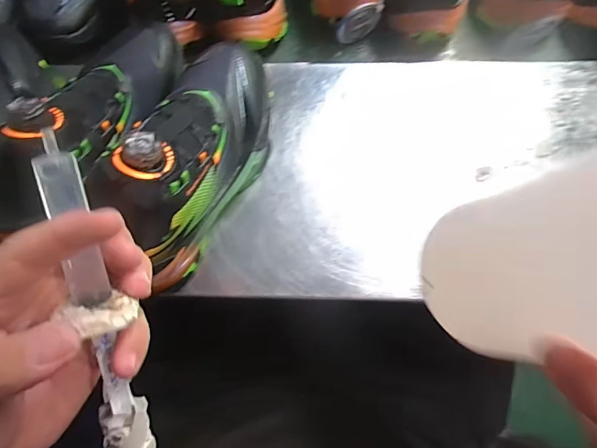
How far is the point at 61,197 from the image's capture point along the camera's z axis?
0.171 metres

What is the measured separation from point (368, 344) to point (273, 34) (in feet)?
1.221

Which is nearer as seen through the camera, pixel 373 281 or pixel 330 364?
pixel 373 281

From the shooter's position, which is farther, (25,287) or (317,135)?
(317,135)

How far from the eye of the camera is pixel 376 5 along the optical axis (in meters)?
0.423

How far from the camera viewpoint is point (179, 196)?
12.12 inches

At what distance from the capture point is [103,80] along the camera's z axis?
1.155ft

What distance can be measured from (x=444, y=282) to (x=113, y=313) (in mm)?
165

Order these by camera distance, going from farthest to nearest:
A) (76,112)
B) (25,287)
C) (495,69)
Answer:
(495,69), (76,112), (25,287)

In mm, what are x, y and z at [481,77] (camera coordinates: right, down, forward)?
(184, -148, 441)

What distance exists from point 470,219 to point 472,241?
1.1 cm

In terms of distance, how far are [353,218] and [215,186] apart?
0.137 m

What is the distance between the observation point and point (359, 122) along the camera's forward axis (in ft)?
1.400

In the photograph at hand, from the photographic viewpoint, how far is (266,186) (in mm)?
405

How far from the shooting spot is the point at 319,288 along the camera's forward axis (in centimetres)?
39.2

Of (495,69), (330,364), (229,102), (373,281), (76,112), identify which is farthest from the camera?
(330,364)

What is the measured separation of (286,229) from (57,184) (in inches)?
9.71

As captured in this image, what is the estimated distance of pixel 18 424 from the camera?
0.182m

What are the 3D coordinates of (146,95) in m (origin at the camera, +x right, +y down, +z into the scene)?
(-0.134, -0.114, 0.369)

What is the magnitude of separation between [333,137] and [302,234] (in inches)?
4.04

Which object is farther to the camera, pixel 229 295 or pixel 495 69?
pixel 495 69

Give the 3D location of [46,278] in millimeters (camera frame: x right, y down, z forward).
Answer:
(-114, 25, 187)

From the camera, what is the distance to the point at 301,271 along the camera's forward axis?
0.393m
